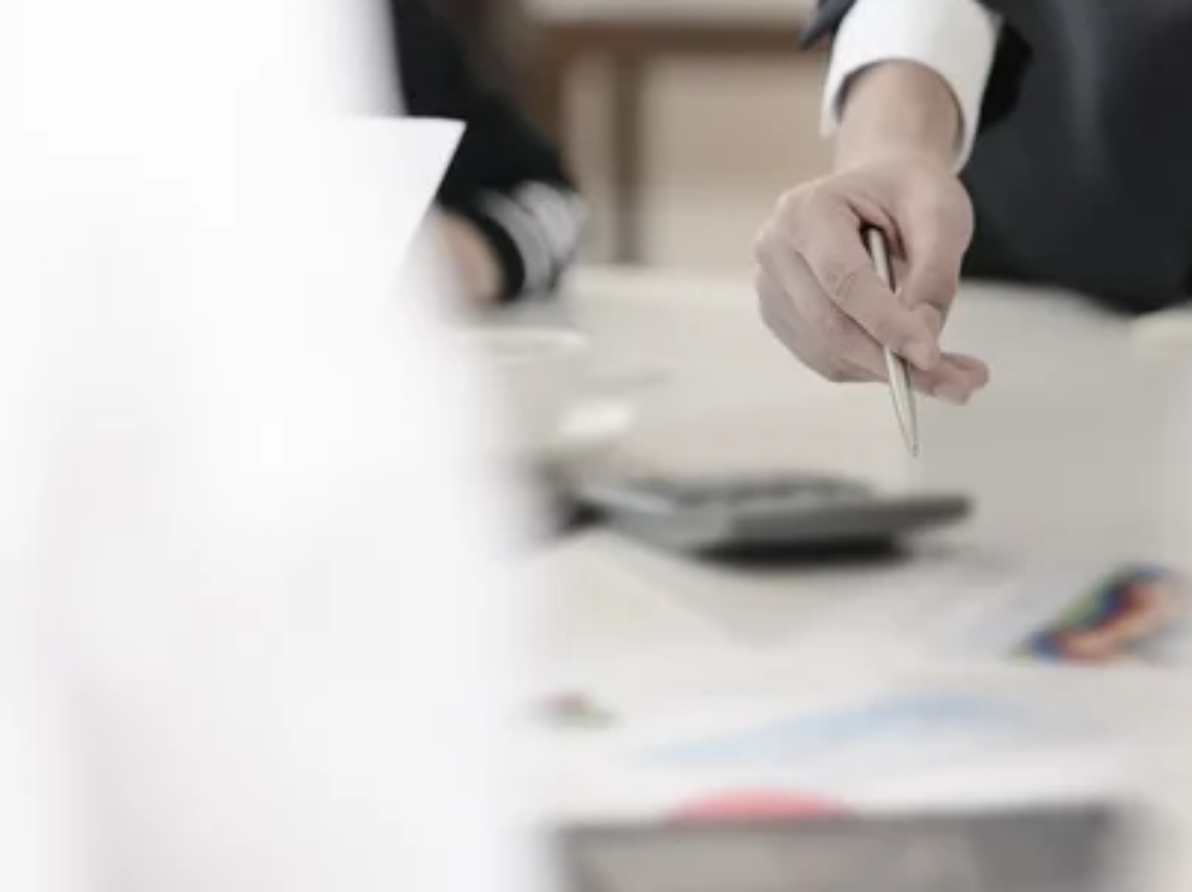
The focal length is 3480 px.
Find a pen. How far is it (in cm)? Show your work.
Position in the image: (888, 354)
Endpoints: (873, 226), (911, 454)
Apparent span = √((911 − 873)² + (454 − 226)²) = 231 px
True span ≈ 10.8 cm
Depth = focal length × true span / apparent span = 3480 × 10.8 / 231 = 162.7 cm
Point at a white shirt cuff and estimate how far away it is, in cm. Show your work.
Position in the image: (917, 42)
Endpoints: (834, 42), (994, 45)
Apparent span = √((994 − 834)² + (45 − 42)²) = 160 px
True span ≈ 8.1 cm
Depth = focal length × true span / apparent span = 3480 × 8.1 / 160 = 176.2 cm
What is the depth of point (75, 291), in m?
1.130
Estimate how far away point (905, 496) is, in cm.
195.2
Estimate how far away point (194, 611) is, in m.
1.139
